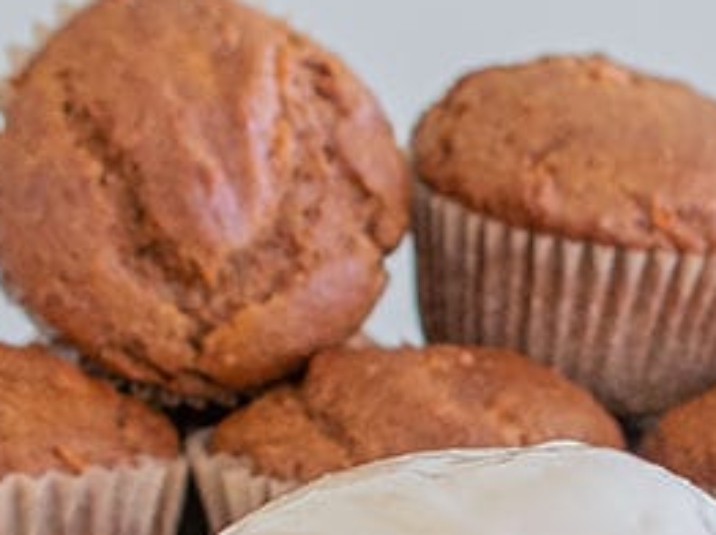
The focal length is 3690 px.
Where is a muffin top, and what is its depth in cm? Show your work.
Pixel: (192, 192)
Edge pixels: (12, 77), (373, 301)
Apparent size = √((373 - 12)² + (301 - 77)²) = 425 px
Real size ≈ 6.6 cm
Depth = focal length × real size / apparent size = 3690 × 6.6 / 425 = 57.3 cm
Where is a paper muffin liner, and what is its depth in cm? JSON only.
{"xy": [591, 304], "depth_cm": 60.8}
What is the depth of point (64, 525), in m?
0.56
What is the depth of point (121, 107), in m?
0.56
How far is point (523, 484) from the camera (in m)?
0.37
